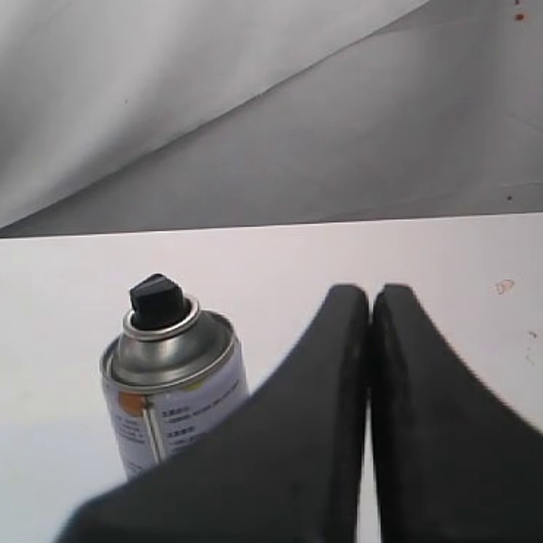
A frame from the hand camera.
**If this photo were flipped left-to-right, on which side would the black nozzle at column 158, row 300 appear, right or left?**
right

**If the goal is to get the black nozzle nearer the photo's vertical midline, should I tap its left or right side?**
left

